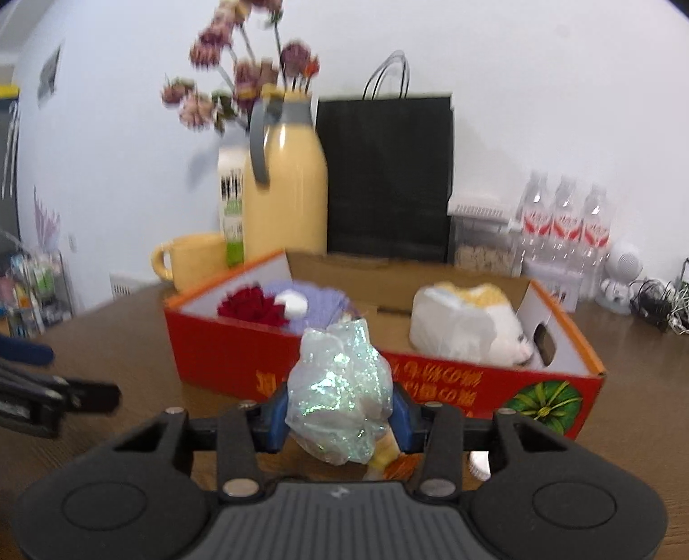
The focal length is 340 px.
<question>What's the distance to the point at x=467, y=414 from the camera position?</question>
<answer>189 mm</answer>
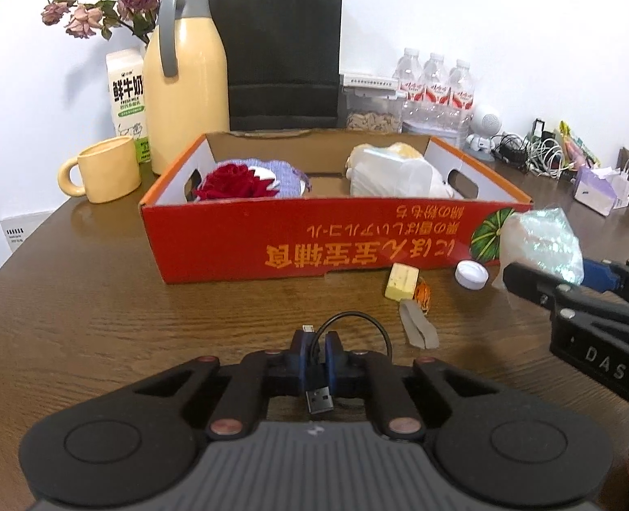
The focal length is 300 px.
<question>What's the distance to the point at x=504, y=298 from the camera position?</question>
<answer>222 mm</answer>
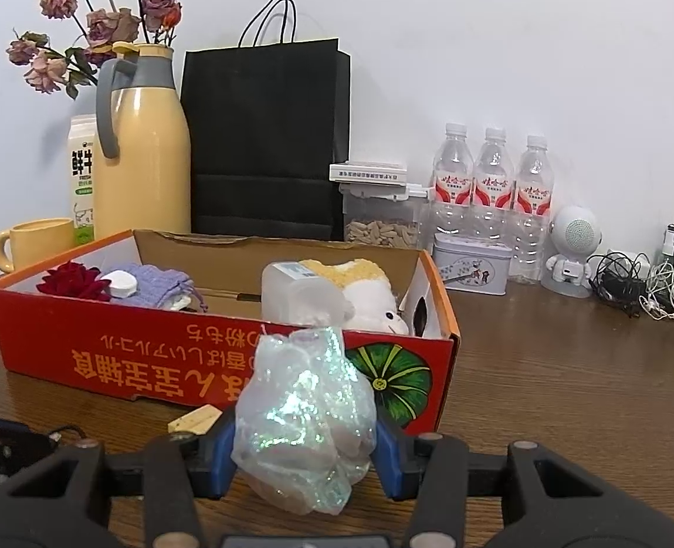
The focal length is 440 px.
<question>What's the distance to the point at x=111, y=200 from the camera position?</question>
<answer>495 mm</answer>
